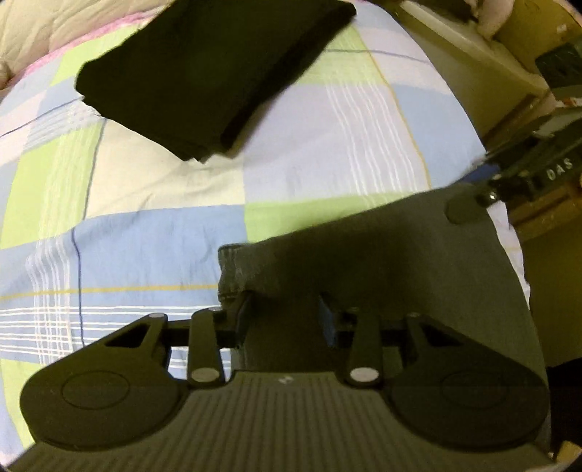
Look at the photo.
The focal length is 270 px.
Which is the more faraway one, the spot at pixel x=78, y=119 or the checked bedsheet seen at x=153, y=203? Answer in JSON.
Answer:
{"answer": "spot at pixel x=78, y=119"}
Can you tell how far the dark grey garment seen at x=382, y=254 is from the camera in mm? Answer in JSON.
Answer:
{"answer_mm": 182}
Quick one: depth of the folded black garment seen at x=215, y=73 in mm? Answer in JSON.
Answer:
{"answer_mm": 237}
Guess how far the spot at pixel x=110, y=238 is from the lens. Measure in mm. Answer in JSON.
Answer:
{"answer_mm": 219}
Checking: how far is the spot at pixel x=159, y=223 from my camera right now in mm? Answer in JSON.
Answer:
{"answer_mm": 224}
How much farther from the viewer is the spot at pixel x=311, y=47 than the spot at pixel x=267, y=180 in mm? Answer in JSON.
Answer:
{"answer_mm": 39}
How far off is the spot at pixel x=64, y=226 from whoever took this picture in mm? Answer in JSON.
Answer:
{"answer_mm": 223}
